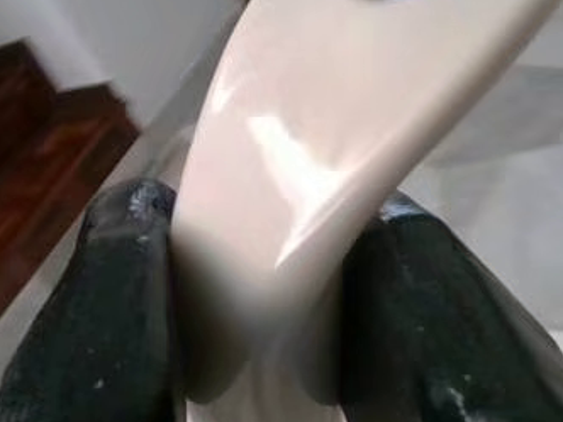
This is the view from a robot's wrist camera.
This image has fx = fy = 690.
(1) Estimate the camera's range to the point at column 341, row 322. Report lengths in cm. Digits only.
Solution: 7.4
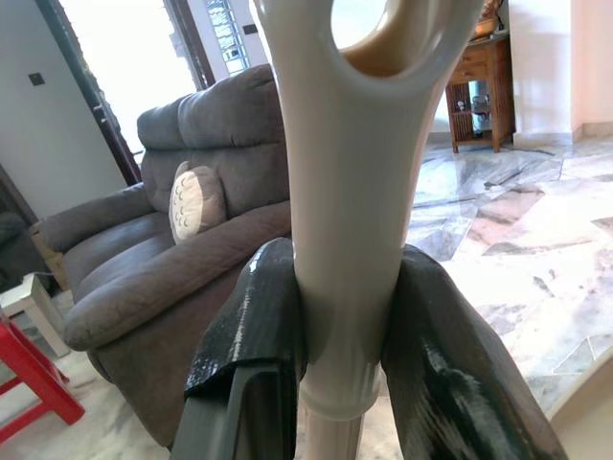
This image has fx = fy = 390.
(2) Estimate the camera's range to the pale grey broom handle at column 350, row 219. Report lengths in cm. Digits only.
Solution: 6.4
